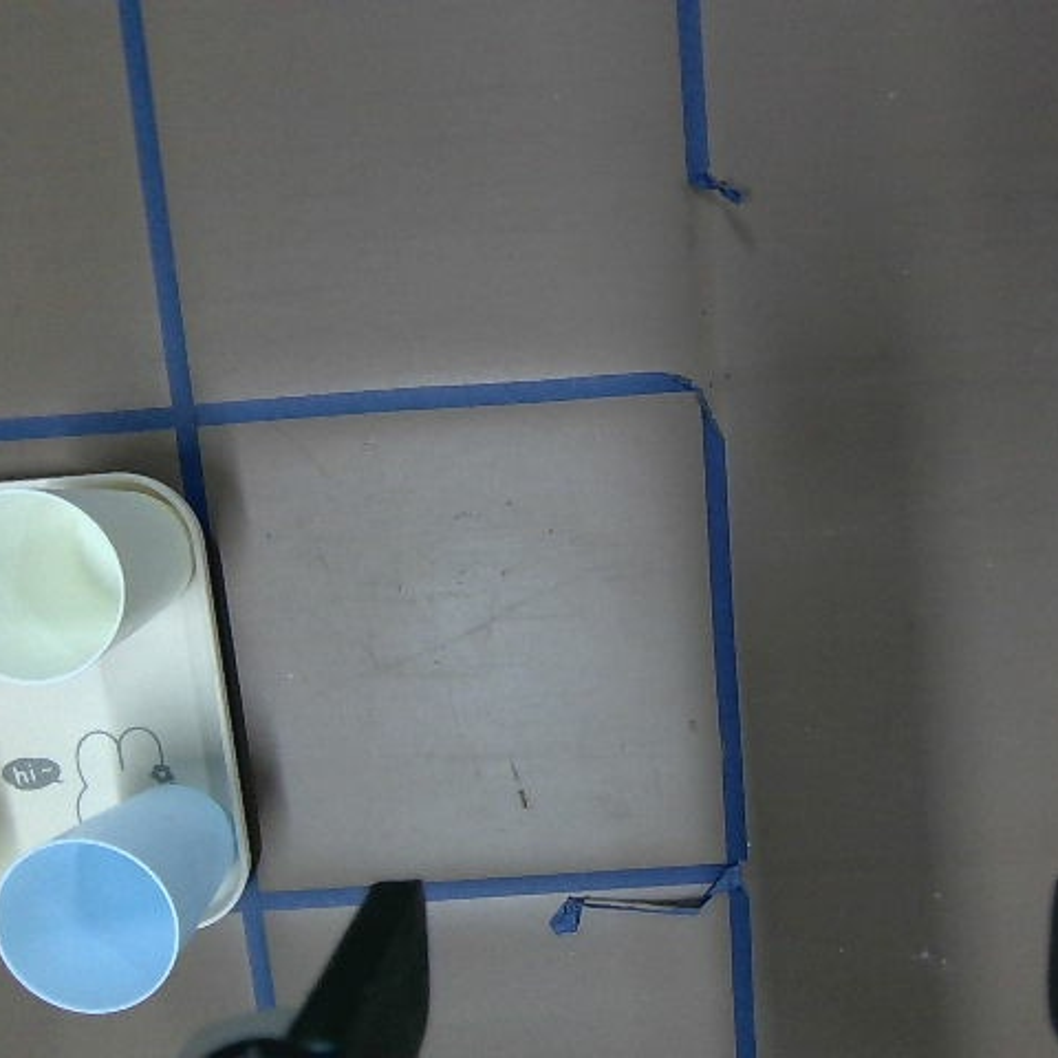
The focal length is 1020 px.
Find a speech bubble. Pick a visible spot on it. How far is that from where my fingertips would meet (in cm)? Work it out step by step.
Where the fingertips would meet: pixel (748, 899), depth: about 16.0 cm
Speech bubble: pixel (29, 772), depth: about 49.4 cm
Ahead = object depth - fingertip depth = 49.4 - 16.0 = 33.4 cm
Right of the fingertips: about -32.2 cm
Down from the fingertips: about 5.9 cm
Straight-line distance = sqrt(ahead^2 + right^2 + down^2) = sqrt(33.4^2 + (-32.2)^2 + 5.9^2) = 46.8 cm
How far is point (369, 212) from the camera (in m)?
0.452
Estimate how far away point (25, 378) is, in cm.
46.5
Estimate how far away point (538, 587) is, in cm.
47.8
